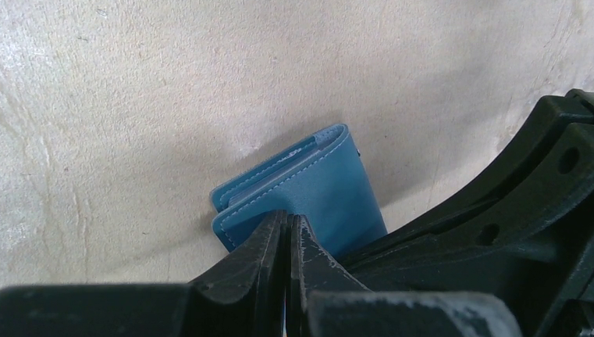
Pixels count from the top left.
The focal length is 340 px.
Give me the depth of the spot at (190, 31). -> I'd estimate 13.2 centimeters.
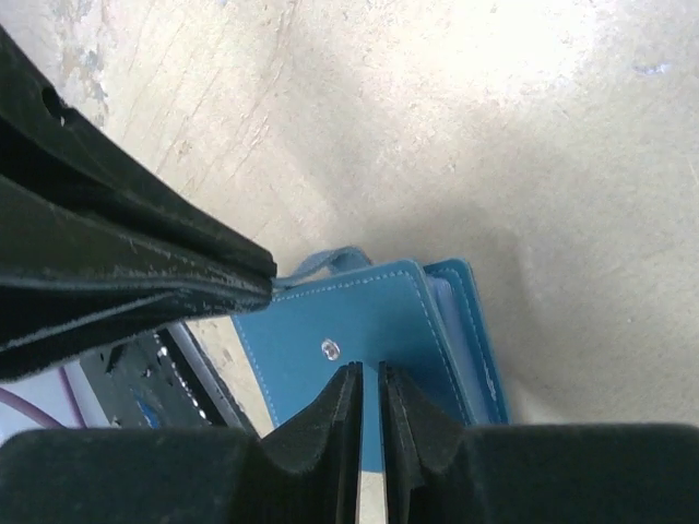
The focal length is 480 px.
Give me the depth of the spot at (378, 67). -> I'd estimate 17.0 centimeters.
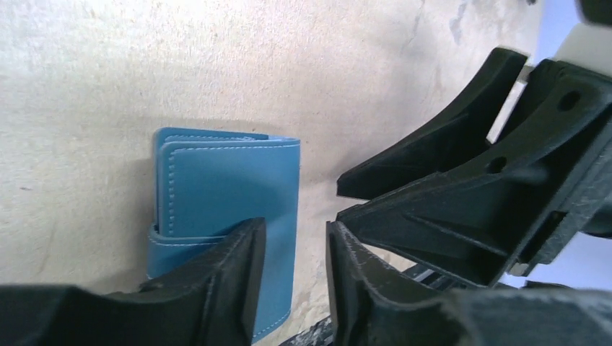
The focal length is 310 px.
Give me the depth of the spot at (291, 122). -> I'd estimate 18.4 centimeters.
